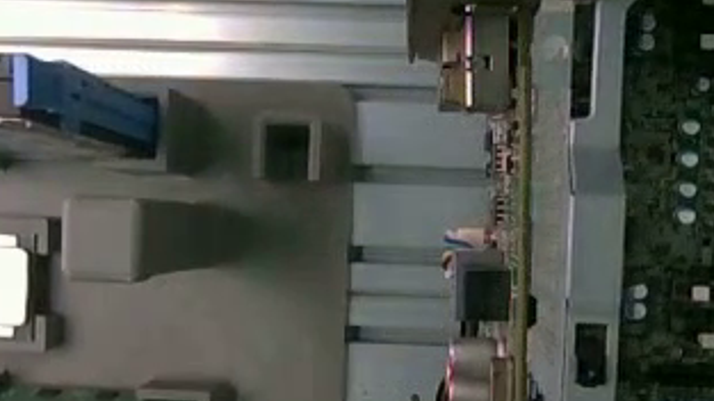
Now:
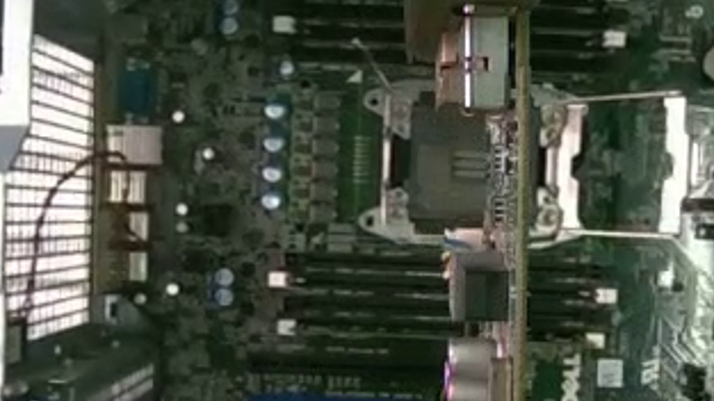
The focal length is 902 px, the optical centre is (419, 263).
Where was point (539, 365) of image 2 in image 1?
out of view
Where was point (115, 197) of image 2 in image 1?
hidden
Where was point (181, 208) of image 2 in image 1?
hidden
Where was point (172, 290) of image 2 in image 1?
hidden
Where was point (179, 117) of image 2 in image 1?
hidden
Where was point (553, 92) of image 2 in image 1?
out of view
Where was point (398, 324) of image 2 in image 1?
out of view
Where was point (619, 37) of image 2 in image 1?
out of view
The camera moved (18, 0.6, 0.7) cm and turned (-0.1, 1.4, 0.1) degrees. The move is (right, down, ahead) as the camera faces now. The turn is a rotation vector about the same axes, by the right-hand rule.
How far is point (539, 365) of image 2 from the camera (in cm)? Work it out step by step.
Same point in image 1: out of view, so can't triangulate
Depth ≈ 42.1 cm
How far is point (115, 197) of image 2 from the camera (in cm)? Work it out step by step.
Same point in image 1: hidden, so can't triangulate
Depth ≈ 38.9 cm
